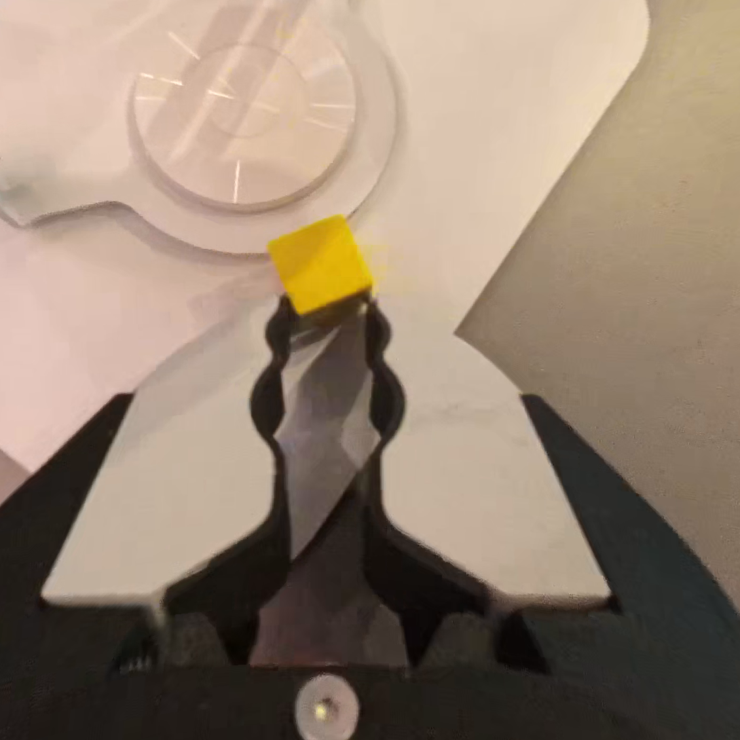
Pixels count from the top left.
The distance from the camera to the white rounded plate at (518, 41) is 16.2 cm.
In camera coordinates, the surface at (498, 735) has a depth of 5.0 cm.
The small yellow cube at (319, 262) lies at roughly 12.4 cm from the camera.
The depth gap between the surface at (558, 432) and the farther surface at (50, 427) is 4.8 cm.
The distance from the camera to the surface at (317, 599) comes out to 14.2 cm.
